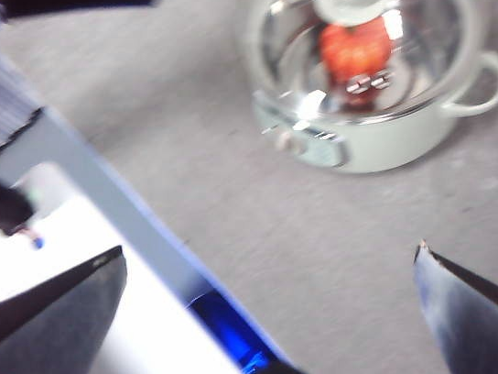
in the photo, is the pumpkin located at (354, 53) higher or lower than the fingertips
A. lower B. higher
B
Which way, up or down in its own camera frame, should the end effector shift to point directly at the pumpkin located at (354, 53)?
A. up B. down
A
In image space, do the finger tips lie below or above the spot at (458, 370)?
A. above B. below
A
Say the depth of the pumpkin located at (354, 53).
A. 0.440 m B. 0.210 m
A
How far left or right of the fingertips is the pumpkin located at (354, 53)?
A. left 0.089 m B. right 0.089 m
B
